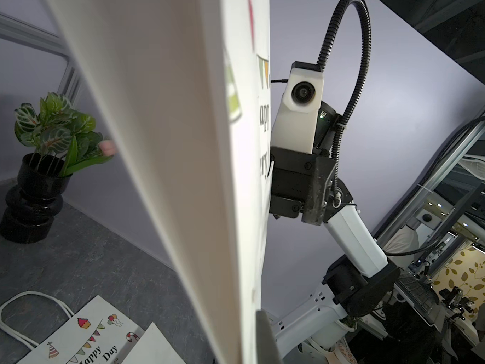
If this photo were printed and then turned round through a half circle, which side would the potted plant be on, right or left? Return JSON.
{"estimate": "right"}

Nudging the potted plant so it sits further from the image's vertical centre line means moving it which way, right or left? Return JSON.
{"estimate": "left"}

